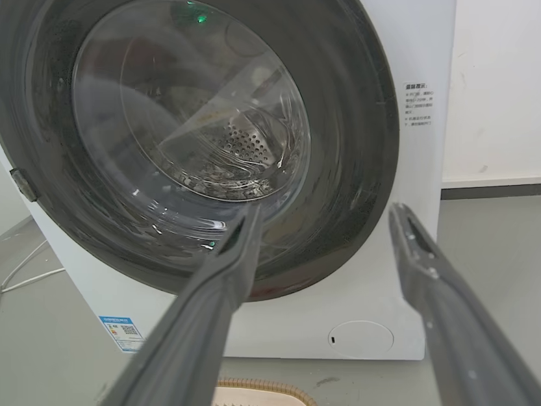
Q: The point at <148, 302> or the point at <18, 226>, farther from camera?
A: the point at <18, 226>
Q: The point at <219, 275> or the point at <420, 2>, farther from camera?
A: the point at <420, 2>
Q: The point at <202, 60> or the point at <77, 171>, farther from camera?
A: the point at <77, 171>
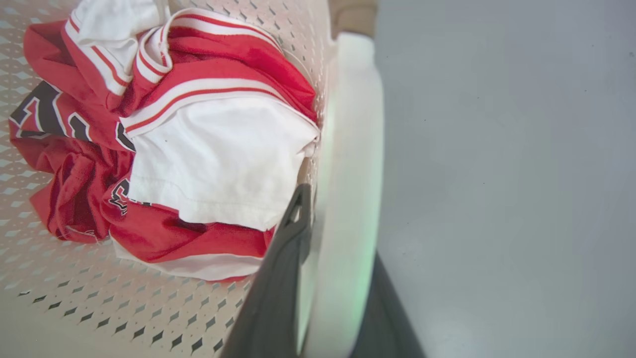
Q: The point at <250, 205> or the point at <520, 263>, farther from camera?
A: the point at <520, 263>
